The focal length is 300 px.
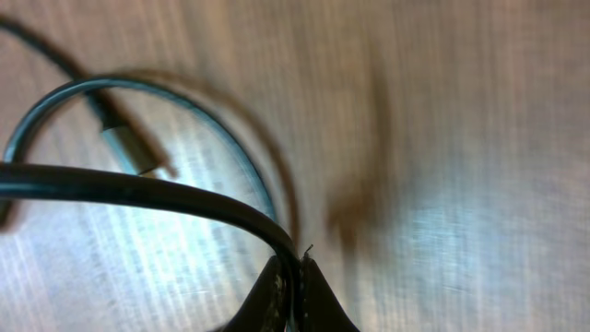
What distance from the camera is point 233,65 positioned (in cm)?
11.1

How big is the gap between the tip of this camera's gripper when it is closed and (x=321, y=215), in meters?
0.03

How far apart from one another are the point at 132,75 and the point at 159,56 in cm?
1.4

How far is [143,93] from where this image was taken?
0.12m

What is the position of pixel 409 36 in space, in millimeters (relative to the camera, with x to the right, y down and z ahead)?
(38, -44, 100)

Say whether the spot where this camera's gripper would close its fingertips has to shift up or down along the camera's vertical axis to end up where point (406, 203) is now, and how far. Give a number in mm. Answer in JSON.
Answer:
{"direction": "up", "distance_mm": 20}

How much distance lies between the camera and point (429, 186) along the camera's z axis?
108 mm

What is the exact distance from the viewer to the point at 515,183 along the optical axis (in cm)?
10.4

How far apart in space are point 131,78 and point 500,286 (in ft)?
0.53

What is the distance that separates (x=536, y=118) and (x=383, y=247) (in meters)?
0.07

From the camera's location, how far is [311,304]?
6.4 cm

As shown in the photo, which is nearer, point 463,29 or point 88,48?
point 463,29

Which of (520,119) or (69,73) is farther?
(69,73)

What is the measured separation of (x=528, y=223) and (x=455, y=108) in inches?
1.93

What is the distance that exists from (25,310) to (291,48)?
0.608 feet

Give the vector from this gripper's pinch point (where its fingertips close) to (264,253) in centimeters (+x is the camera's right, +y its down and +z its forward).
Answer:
(-1.2, 0.2, 2.8)

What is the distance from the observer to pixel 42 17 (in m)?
0.12

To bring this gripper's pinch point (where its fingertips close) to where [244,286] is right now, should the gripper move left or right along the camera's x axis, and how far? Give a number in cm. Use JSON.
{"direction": "left", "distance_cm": 2.1}

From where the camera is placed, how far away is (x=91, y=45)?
0.12m

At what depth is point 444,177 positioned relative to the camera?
0.11 metres

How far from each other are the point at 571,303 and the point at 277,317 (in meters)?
0.11

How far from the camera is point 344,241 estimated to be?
117mm

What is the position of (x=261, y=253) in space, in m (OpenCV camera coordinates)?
(-0.014, 0.036, 0.124)

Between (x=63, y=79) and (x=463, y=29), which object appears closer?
(x=463, y=29)

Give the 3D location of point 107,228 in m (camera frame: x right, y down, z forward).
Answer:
(-0.085, 0.028, 0.134)
